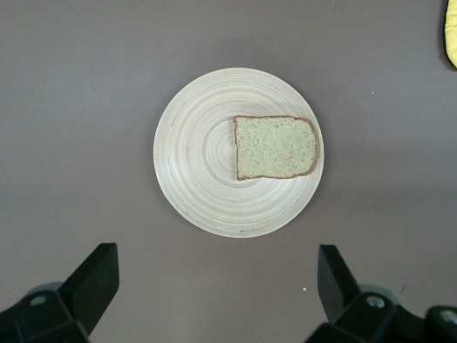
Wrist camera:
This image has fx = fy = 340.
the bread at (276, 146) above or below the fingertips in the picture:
above
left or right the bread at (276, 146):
right
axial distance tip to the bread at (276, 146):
17 in
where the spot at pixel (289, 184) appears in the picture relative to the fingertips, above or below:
above
